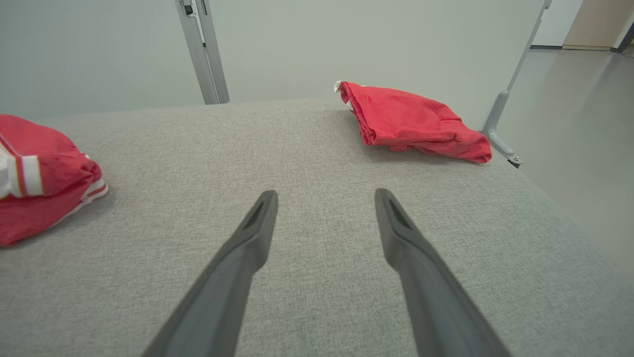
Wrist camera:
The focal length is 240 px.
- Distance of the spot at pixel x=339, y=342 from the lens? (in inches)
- 5.7 inches.
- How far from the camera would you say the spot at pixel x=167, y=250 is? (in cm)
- 18.3 centimeters.
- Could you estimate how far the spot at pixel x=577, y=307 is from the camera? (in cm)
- 16.2 centimeters.
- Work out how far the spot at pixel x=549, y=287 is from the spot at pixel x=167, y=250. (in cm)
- 28.7 centimeters.
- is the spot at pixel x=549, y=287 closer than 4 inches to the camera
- No.
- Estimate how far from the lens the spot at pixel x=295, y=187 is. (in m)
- 0.236 meters.
